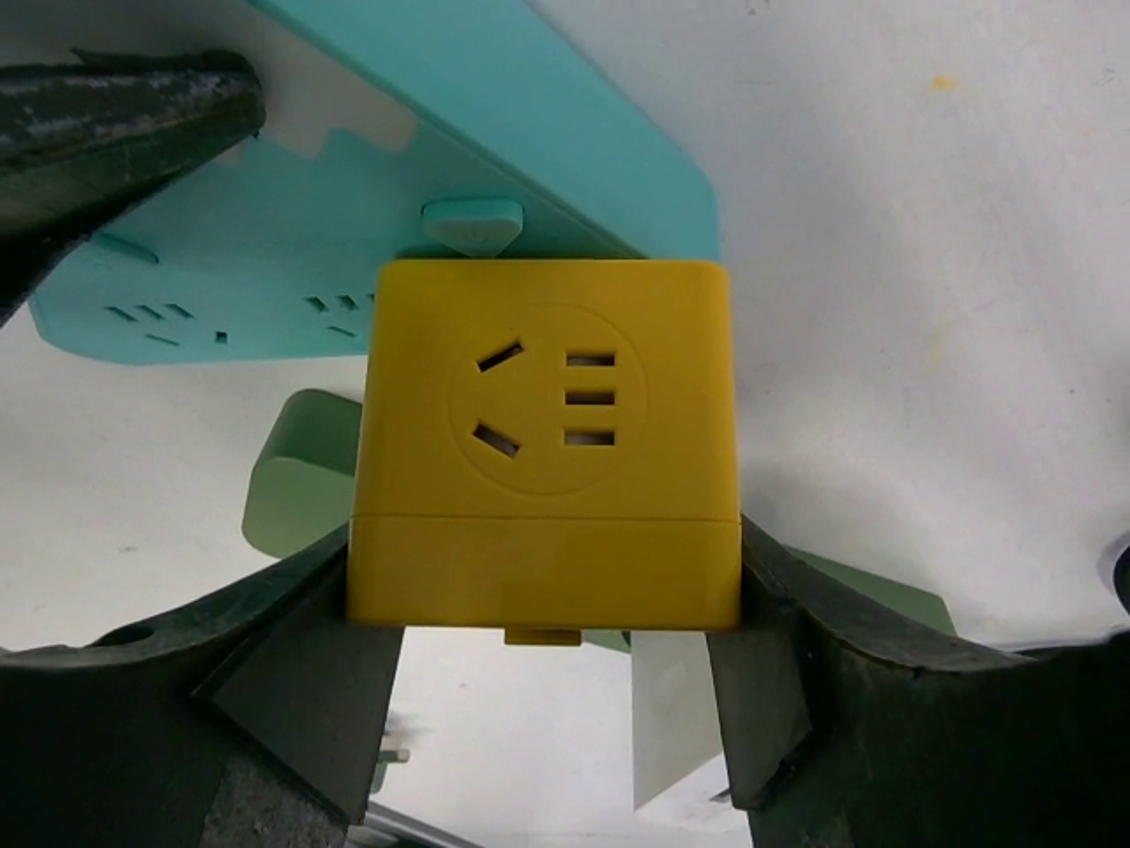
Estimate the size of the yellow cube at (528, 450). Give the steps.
True size ≈ 5.6 cm
Endpoints: (361, 450), (735, 450)
Size in the image = 735 - 361 = 374 px
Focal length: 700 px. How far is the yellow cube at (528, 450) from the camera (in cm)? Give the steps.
Depth = focal length * true size / size in the image = 700 * 5.6 / 374 = 10.5 cm
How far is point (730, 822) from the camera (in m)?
0.18
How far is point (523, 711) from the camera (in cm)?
32.5
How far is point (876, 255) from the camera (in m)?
0.17
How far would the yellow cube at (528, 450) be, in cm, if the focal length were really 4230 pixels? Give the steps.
Depth = focal length * true size / size in the image = 4230 * 5.6 / 374 = 63.3 cm
